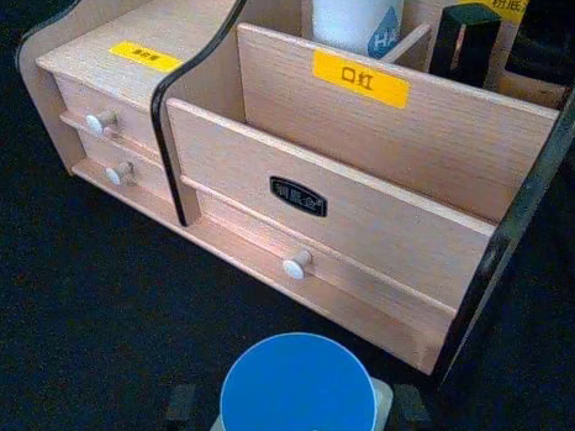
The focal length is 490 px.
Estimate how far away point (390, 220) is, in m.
0.19
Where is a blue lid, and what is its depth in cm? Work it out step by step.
Location: (297, 399)
Edges: (221, 408), (375, 408)
Size in the image = 375 - 221 = 154 px
Physical size ≈ 5.2 cm
Distance from the camera = focal length · physical size / size in the image = 490 · 5.2 / 154 = 16.5 cm
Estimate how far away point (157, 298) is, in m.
0.27
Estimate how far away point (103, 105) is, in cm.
27.7
